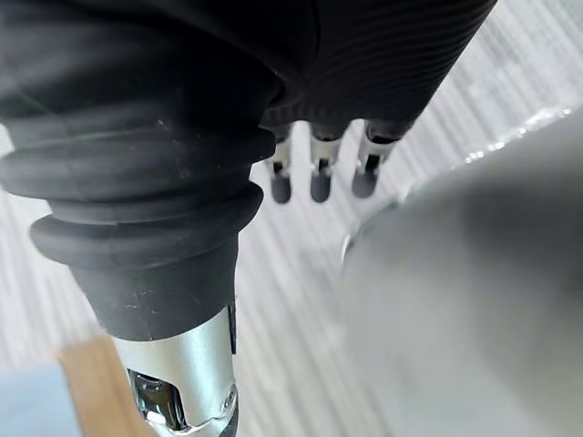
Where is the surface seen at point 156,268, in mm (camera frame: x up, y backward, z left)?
(-9, -62, 29)

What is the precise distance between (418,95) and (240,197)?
0.067m

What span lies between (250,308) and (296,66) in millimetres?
675

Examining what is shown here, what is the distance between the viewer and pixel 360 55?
6.9 cm

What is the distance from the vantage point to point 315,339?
64.3cm

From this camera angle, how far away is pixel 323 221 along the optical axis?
63.6 cm

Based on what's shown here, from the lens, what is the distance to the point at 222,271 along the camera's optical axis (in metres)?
0.076

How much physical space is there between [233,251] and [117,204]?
32 mm

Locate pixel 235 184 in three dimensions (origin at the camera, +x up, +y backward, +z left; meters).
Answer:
(0.011, -0.067, 0.012)

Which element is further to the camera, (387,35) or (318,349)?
(318,349)

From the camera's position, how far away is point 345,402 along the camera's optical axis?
2.041 feet

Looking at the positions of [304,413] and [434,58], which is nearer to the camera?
[434,58]

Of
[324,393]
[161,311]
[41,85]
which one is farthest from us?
[324,393]

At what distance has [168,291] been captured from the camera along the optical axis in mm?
67

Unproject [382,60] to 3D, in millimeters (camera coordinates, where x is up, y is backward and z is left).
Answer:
(44, -72, -26)

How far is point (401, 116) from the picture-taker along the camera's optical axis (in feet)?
0.325

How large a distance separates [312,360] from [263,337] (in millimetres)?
131

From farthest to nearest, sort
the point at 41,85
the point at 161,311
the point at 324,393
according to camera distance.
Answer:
the point at 324,393, the point at 161,311, the point at 41,85

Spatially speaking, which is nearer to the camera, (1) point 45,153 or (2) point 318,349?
(1) point 45,153

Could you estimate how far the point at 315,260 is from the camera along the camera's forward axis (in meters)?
0.642

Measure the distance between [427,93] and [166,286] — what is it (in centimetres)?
9.7

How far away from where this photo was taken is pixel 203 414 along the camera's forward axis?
0.083m

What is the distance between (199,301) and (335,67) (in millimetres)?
73
